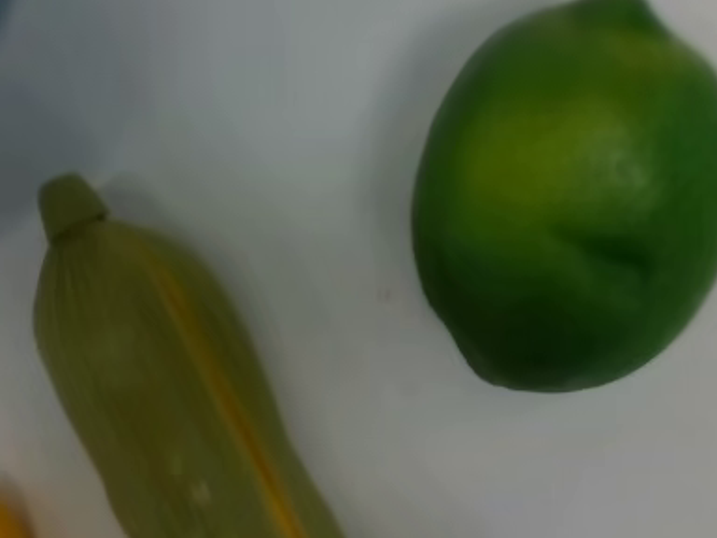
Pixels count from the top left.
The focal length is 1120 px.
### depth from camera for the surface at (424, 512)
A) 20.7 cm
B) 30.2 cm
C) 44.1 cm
B

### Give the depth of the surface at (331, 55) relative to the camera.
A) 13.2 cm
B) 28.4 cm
B

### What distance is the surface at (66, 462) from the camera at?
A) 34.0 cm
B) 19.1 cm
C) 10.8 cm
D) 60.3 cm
A

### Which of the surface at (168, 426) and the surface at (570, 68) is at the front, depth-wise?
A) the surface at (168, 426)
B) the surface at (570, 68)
B

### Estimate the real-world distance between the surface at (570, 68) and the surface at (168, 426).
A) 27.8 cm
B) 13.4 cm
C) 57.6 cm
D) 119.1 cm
B

